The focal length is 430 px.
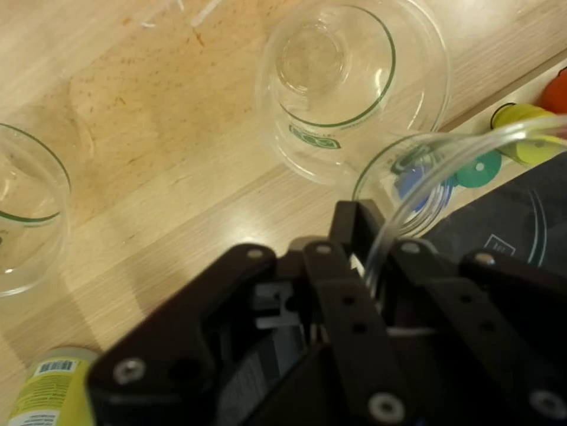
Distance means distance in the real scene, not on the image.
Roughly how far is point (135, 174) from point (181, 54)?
92 mm

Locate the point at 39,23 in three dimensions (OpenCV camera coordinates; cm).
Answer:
(-14.9, -11.5, 26.6)

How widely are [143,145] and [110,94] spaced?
0.129ft

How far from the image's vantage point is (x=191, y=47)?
285mm

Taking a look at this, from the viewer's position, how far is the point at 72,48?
0.900 ft

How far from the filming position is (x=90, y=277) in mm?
352

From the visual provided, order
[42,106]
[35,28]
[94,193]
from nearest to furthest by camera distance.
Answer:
[35,28]
[42,106]
[94,193]

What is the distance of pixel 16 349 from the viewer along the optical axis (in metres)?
0.37

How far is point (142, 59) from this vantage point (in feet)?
0.93

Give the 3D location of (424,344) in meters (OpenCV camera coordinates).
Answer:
(0.029, 0.027, 0.090)

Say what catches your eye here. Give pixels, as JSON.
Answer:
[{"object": "clear plastic cup", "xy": [419, 159]}]

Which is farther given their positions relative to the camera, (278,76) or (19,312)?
(19,312)

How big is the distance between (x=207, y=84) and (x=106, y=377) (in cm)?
25.0

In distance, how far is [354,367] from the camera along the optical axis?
75mm

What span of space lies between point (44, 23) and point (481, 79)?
0.986ft

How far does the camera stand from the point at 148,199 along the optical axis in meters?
0.33

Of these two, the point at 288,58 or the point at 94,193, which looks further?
the point at 94,193

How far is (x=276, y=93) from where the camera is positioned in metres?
0.31
